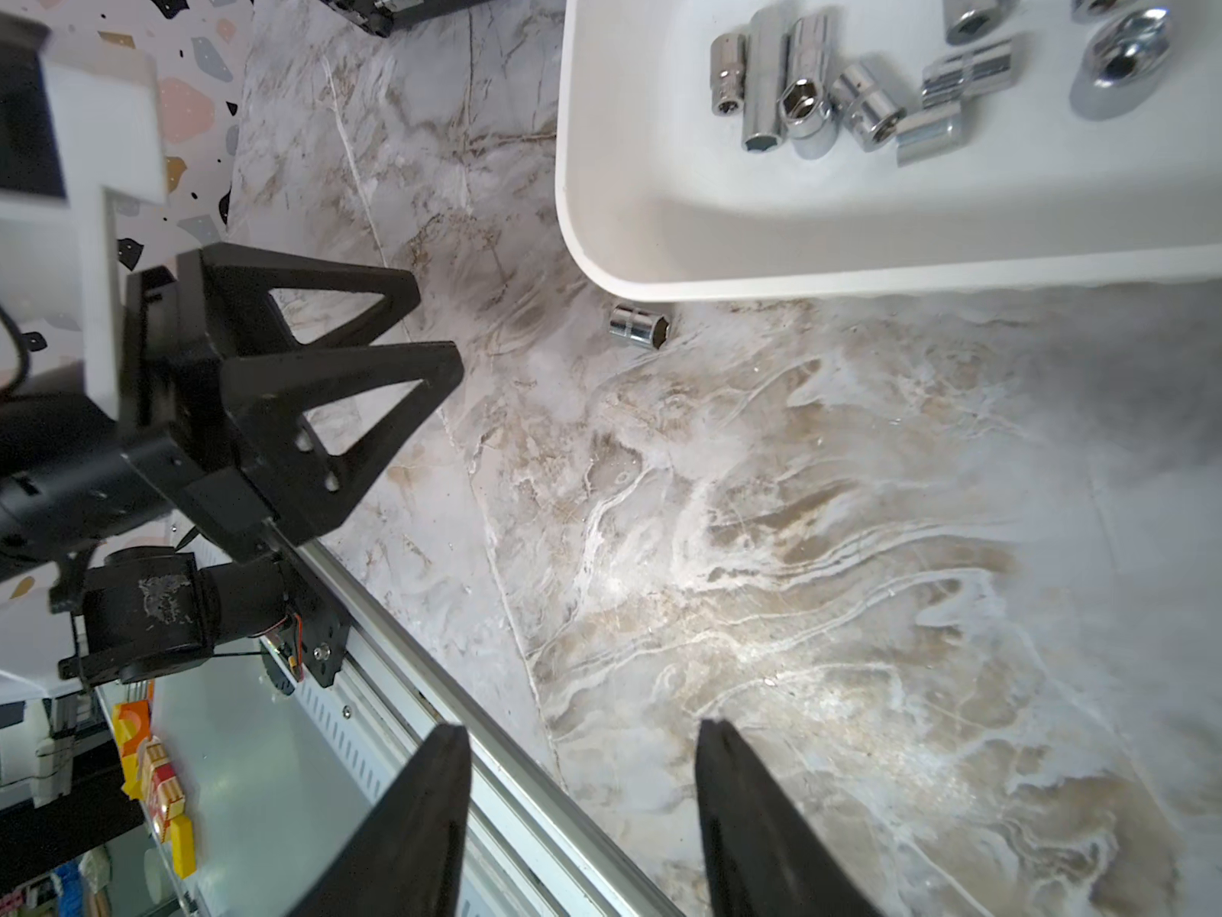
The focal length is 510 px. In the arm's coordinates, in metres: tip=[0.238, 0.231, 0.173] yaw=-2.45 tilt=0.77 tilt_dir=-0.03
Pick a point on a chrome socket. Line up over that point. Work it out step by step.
Chrome socket: pixel (980, 71)
Going straight down, the gripper lands at: (802, 586)
Gap right in the picture: about 0.062 m
Gap up in the picture: about 0.175 m
Picture right, in the arm's axes = (cos(yaw), sin(yaw)) = (cos(-2.45), sin(-2.45)) = (-0.770, -0.638)
Picture up, in the arm's axes = (-sin(yaw), cos(yaw)) = (0.638, -0.770)
Move = gap right * picture right + gap up * picture up = 0.062 * (-0.770, -0.638) + 0.175 * (0.638, -0.770) = (0.064, -0.174) m
Goal = tip + move = (0.238, 0.231) + (0.064, -0.174) = (0.302, 0.057) m
Length of the move = sqrt(0.064^2 + (-0.174)^2) = 0.185 m
Already lined up (within 0.02 m)? 0.185 >= 0.02, so no
